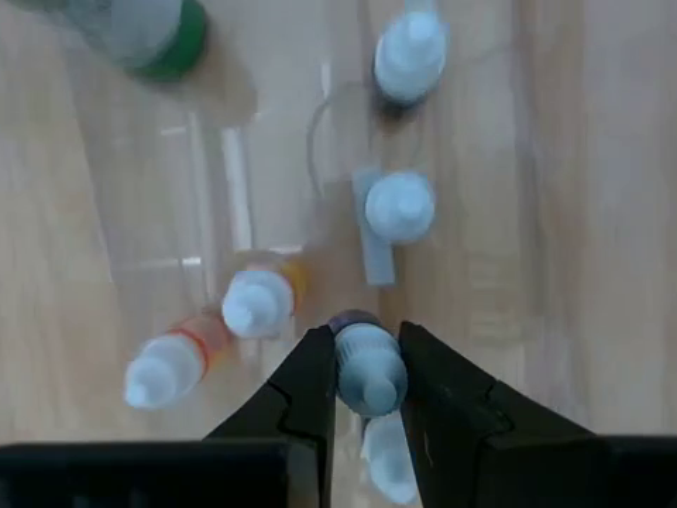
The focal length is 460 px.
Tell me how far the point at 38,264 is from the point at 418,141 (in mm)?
146

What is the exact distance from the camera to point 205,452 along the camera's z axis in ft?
0.113

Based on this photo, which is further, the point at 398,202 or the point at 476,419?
the point at 398,202

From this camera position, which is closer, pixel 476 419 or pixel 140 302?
pixel 476 419

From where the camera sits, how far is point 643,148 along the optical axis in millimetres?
154

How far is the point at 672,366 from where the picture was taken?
162 mm

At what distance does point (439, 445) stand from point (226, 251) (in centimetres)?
11.0

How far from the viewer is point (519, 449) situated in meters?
0.052

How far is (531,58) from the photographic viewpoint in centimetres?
15.3

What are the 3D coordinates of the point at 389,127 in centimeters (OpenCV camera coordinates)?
(1.7, -4.3, 15.6)

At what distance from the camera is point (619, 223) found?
0.157 m

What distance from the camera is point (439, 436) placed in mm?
73

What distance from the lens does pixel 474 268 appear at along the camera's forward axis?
160 millimetres

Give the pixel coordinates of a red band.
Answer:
(206, 336)

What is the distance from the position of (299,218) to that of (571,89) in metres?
0.100

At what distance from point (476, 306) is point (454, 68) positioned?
8.1 centimetres

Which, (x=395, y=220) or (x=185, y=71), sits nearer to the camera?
(x=395, y=220)

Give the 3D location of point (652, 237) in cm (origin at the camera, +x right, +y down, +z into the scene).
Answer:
(10.5, -0.5, 15.7)
